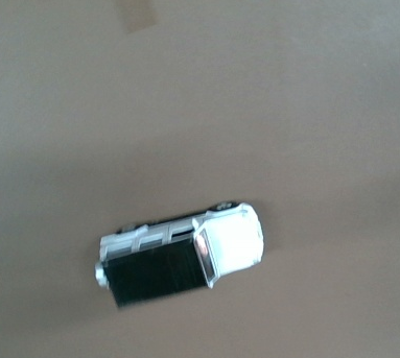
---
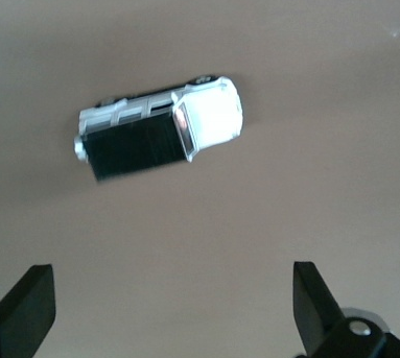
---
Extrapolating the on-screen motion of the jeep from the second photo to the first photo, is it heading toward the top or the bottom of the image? the bottom
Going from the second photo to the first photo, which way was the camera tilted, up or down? up
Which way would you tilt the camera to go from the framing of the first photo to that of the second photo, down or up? down
